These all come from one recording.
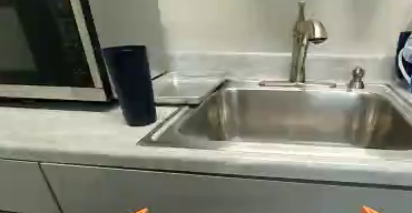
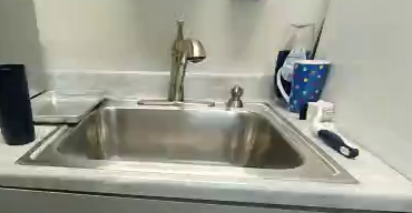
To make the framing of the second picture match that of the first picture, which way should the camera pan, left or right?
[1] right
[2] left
2
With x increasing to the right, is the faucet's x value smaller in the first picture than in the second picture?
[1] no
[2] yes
1
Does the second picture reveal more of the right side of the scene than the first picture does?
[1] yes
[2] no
1
